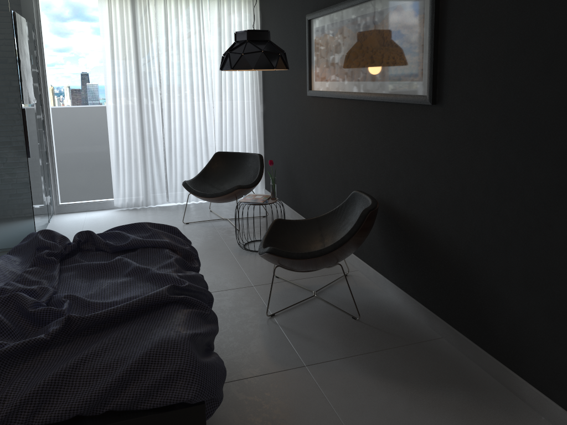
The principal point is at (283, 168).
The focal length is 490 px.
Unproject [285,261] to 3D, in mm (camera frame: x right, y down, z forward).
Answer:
(15, 571, 3012)

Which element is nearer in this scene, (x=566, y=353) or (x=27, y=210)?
(x=566, y=353)

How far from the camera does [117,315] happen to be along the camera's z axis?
1991 mm

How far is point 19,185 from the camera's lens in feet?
14.3

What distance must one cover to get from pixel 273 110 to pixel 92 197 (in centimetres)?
237

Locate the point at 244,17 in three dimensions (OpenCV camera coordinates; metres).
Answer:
(-0.47, -1.82, 5.88)

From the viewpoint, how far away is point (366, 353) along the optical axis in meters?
2.68

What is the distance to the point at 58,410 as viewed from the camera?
1650 mm

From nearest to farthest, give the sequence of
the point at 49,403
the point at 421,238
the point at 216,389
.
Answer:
the point at 49,403
the point at 216,389
the point at 421,238

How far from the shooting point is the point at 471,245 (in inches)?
101

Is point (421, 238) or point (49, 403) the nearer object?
point (49, 403)

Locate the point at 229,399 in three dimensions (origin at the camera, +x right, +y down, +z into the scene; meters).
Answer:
(-0.26, 1.09, 2.32)

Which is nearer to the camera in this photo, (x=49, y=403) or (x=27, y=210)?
(x=49, y=403)

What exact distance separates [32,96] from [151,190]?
5.51 feet

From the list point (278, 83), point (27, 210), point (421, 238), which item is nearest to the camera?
point (421, 238)

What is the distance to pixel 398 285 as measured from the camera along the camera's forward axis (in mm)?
3291

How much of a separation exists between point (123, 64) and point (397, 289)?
3948 millimetres

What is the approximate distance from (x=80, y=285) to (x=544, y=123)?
225cm

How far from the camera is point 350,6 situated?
360 cm

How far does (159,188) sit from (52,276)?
11.3 feet

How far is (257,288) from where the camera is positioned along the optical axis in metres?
3.54

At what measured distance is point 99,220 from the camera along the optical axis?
5.35 metres

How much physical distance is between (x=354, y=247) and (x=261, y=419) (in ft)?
3.94
